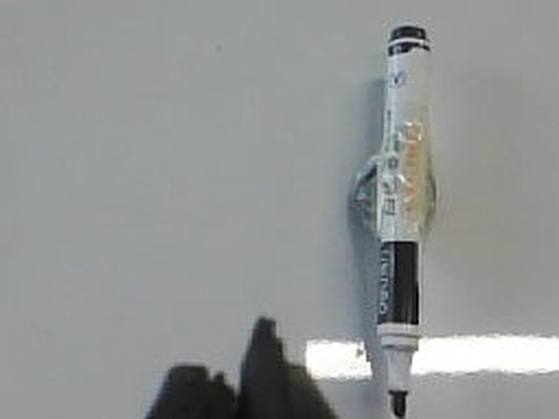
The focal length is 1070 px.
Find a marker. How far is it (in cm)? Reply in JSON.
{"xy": [404, 159], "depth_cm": 36.9}
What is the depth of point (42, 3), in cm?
40.4
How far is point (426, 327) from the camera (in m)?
0.38
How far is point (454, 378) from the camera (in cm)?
37.4
